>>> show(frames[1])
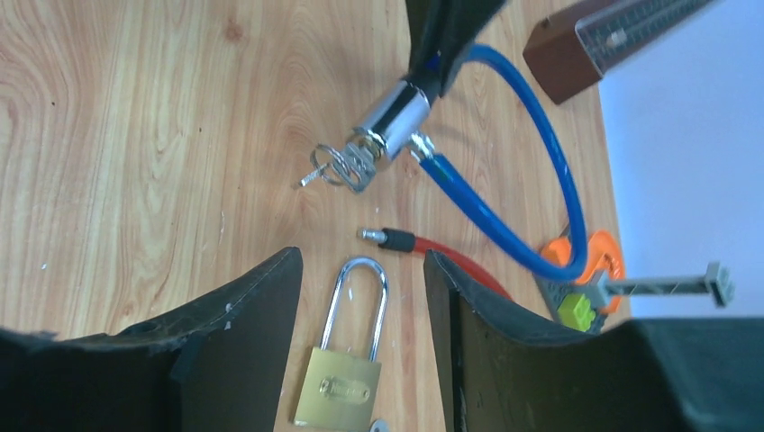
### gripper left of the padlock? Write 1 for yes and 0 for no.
0

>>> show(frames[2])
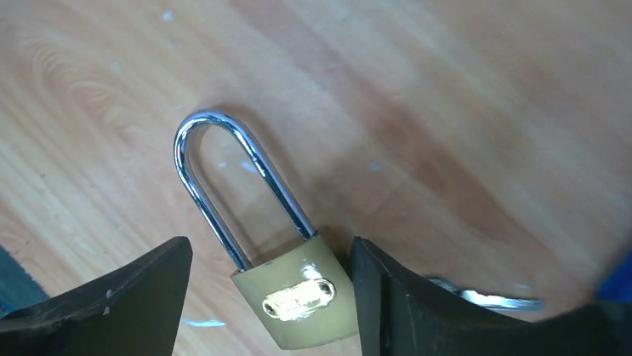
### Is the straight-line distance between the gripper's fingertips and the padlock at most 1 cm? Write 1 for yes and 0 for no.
0

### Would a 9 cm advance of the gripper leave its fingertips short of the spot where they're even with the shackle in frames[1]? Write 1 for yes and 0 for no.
0

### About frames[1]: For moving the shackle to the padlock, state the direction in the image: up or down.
Down.

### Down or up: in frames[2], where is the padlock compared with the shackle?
Down.

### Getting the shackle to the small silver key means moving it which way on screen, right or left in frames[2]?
Right.

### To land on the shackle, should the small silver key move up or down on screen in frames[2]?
Up.

